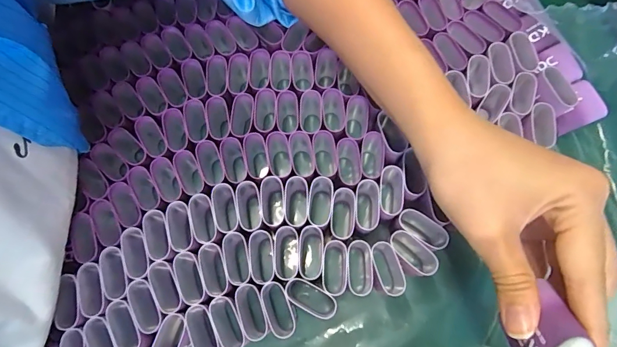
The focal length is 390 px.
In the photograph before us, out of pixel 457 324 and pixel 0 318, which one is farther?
pixel 457 324

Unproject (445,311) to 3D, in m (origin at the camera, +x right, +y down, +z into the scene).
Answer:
(0.098, 0.099, 0.276)

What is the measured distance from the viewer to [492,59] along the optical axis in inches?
11.31

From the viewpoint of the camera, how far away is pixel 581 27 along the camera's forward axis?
27.8 cm

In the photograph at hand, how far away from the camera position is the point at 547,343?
0.564 ft

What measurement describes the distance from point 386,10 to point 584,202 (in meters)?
0.145

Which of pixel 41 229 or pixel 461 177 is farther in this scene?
pixel 41 229

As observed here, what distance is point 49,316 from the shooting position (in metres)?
0.229

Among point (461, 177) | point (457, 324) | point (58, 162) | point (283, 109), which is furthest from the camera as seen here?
point (283, 109)

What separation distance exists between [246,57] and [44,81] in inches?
5.48

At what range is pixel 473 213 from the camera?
0.185 m

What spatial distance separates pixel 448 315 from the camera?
0.903 ft

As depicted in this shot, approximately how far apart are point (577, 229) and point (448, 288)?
0.127 metres

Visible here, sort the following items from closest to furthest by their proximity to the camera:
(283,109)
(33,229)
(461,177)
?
(461,177)
(33,229)
(283,109)

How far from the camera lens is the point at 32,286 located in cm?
22.1

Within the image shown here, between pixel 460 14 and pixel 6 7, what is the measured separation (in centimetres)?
29.0

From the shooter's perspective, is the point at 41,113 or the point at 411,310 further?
the point at 411,310

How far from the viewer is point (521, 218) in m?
0.185

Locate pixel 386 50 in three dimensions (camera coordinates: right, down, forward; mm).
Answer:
(44, -70, 219)

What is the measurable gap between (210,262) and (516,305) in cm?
19.8

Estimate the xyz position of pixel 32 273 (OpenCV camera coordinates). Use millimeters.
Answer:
(-158, 57, 220)

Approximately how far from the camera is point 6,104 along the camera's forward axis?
0.183 meters

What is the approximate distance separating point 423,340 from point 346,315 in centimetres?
5.5
